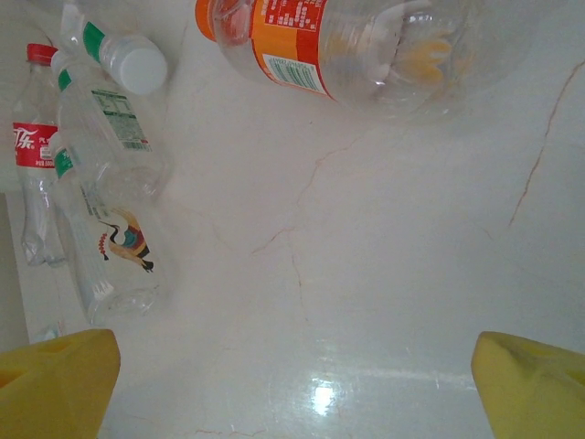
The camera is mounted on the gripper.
From the camera's viewpoint, should the orange cap @ (206, 27) be moved right or left to close the sideways gap to the white-capped bottle @ (114, 157)? Left.
From the camera's view, which of the two is not the rightmost: the orange cap @ (206, 27) or the white-capped bottle @ (114, 157)? The white-capped bottle.
